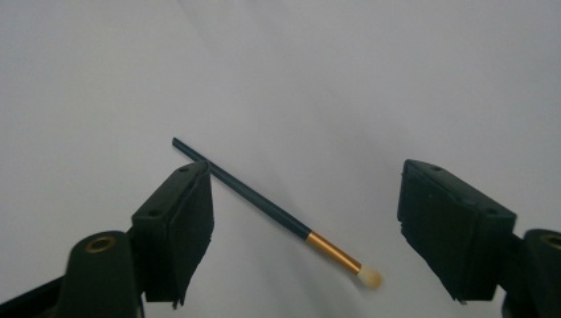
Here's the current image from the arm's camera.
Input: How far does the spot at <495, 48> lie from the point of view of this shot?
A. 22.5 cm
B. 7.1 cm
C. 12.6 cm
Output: A. 22.5 cm
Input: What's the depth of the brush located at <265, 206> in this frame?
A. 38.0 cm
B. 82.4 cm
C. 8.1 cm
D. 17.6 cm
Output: D. 17.6 cm
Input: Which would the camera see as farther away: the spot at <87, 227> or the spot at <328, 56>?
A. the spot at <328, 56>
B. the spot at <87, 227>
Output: A. the spot at <328, 56>
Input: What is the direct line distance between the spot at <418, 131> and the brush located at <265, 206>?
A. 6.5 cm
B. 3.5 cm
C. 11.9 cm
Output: C. 11.9 cm
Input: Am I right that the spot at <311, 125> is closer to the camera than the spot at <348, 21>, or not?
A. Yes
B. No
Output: A. Yes
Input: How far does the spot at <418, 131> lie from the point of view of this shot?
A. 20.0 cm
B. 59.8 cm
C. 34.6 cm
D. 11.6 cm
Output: A. 20.0 cm
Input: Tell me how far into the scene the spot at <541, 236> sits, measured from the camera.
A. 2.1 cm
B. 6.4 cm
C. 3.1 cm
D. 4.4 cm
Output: B. 6.4 cm
